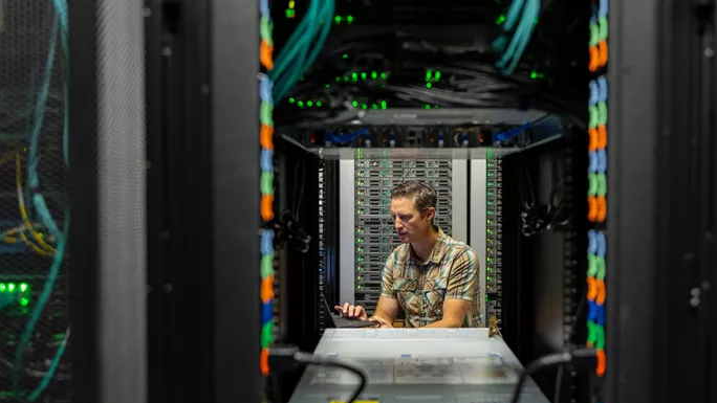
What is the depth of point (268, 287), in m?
0.864
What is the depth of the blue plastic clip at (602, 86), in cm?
85.5
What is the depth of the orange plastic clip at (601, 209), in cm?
86.4
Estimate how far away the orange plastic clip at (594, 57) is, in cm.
89.0
